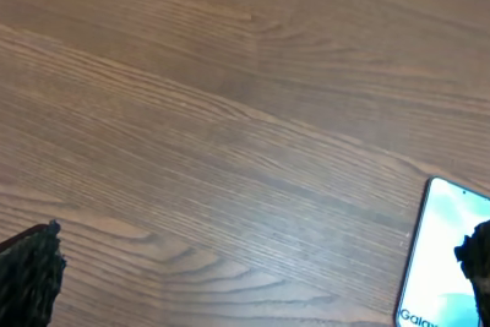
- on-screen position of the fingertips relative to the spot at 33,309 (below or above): Above
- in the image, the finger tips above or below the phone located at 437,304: Above
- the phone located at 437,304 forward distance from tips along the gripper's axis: 18.7 cm
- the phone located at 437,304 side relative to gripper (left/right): Right
